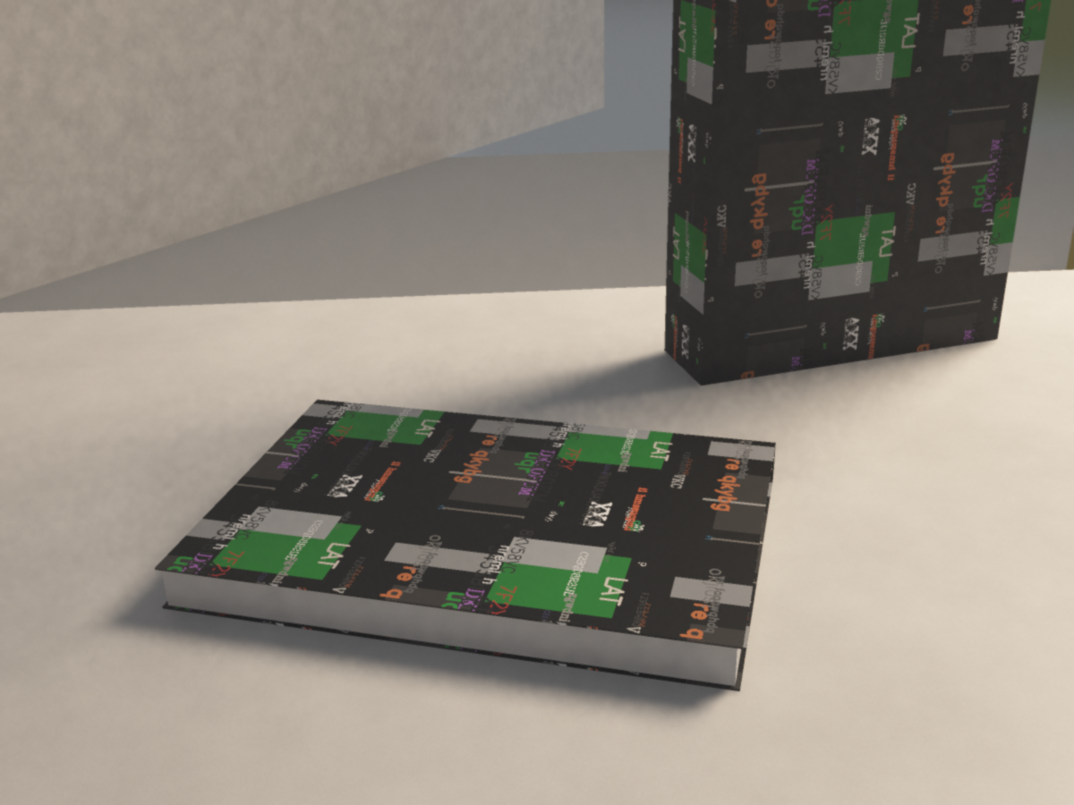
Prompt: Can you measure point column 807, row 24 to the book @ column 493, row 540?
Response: From point column 807, row 24 to the book @ column 493, row 540 it is 310 mm.

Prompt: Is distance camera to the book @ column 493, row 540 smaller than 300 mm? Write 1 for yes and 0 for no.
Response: 0

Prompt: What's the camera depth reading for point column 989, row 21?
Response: In camera coordinates, point column 989, row 21 has a depth of 626 mm.

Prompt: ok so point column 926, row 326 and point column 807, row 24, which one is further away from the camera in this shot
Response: Between point column 926, row 326 and point column 807, row 24, the one lying at greater depth is point column 926, row 326.

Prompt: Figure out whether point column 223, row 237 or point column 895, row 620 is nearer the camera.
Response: Between point column 895, row 620 and point column 223, row 237, the lens is nearest to point column 895, row 620.

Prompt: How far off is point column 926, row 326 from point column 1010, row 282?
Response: Straight-line distance, point column 1010, row 282 to point column 926, row 326: 147 mm.

